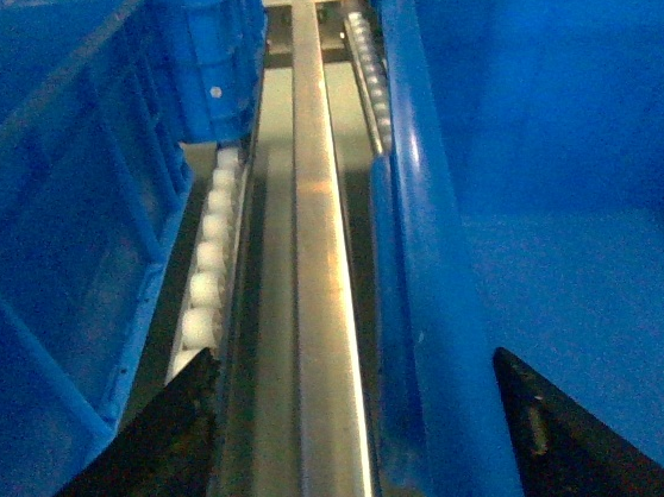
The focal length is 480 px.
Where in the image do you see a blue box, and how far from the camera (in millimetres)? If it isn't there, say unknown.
(x=51, y=238), 230 mm
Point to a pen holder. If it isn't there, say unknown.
unknown
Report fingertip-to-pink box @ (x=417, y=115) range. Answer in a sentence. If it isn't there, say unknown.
unknown
